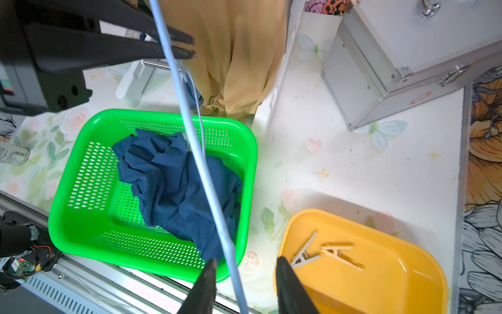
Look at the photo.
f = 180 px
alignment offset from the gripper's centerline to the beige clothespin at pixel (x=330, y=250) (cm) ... right: 16 and down: 21
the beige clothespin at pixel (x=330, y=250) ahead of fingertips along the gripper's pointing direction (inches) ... 7
